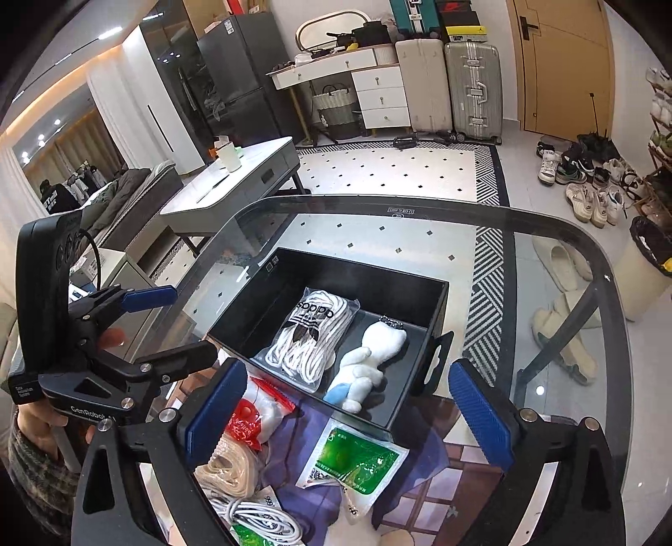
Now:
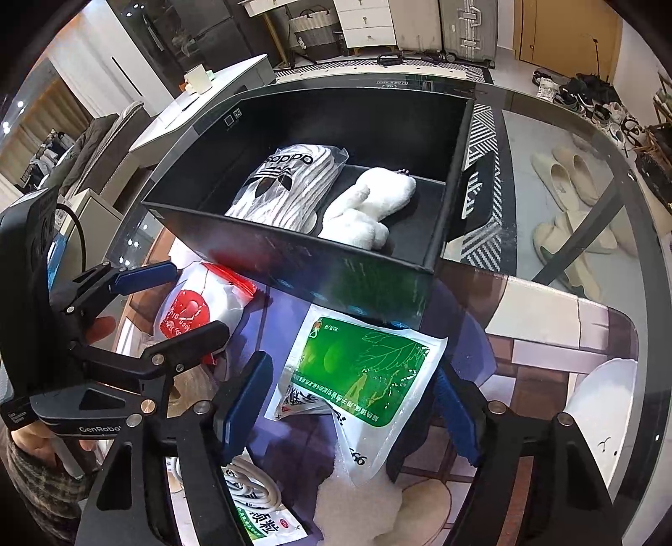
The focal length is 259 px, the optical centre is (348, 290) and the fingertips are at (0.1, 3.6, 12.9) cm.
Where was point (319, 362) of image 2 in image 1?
[333, 456]
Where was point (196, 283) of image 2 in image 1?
[250, 396]
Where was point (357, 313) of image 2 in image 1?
[358, 429]
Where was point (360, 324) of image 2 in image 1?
[359, 435]
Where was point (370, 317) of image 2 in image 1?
[366, 432]
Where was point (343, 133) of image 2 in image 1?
[357, 287]
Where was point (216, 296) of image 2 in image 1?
[265, 407]
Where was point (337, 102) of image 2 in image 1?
[353, 268]
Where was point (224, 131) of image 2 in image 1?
[265, 276]
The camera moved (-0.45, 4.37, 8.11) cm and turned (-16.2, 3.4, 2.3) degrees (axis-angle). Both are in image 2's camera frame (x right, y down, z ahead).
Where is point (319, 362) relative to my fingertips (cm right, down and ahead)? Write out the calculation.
Same point in image 1: (333, 456)
Lens distortion: too large to triangulate
Depth by eye: about 11.8 cm
Right of the camera = (x - centre x) * depth / focal length = (319 - 348) * 11.8 / 259 = -1.3 cm
Down from the camera = (y - centre y) * depth / focal length = (362 - 290) * 11.8 / 259 = 3.3 cm
Offset = (right, down, depth) - fingertips = (-1.3, 3.3, 11.8) - (0.1, 3.6, 12.9) = (-1.4, -0.3, -1.1) cm
Between the fingers? yes
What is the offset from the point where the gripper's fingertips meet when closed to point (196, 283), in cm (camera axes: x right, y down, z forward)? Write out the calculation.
Same point in image 1: (250, 396)
Lens distortion: too large to triangulate
Depth by eye: about 14.9 cm
Right of the camera: about -10.0 cm
Down from the camera: about -0.5 cm
Offset = (right, down, depth) - fingertips = (-10.0, -0.5, 14.9) - (0.1, 3.6, 12.9) = (-10.1, -4.1, 2.0) cm
Between the fingers? no
